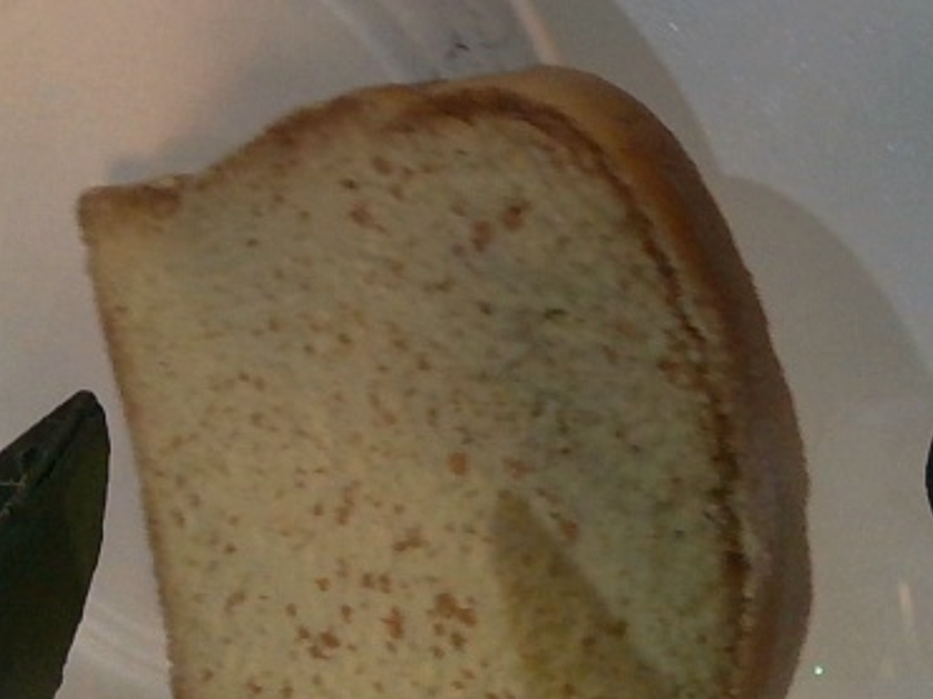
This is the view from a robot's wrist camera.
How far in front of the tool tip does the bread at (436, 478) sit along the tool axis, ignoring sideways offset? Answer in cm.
3.1 cm

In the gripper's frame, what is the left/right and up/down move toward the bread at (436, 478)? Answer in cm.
left by 0.8 cm, then down by 3.7 cm

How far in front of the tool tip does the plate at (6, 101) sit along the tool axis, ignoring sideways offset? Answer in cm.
13.9 cm

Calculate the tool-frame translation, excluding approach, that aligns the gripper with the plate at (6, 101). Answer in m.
left by 0.109 m, then down by 0.025 m

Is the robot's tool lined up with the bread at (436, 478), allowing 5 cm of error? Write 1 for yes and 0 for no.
1

